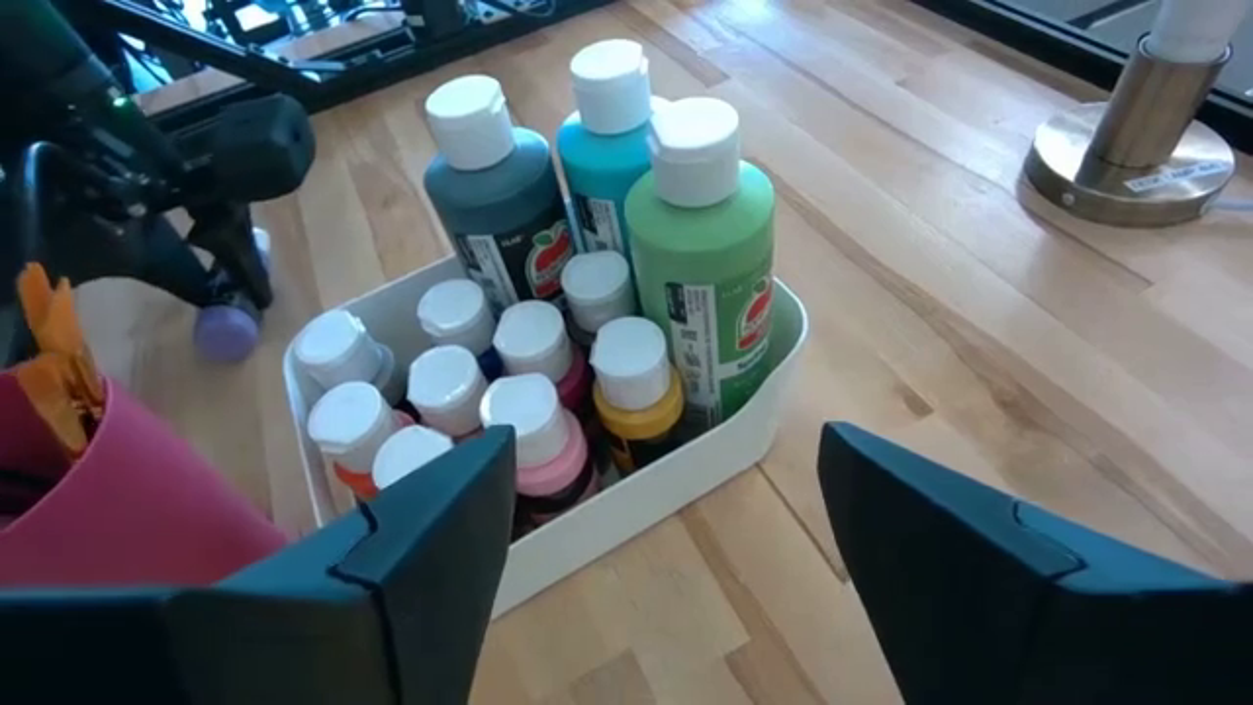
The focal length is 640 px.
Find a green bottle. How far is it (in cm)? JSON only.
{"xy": [701, 198], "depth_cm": 19.5}
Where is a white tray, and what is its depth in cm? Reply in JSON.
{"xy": [650, 496], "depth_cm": 26.1}
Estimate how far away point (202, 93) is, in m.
0.62
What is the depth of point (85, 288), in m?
0.47
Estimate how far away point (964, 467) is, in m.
0.28
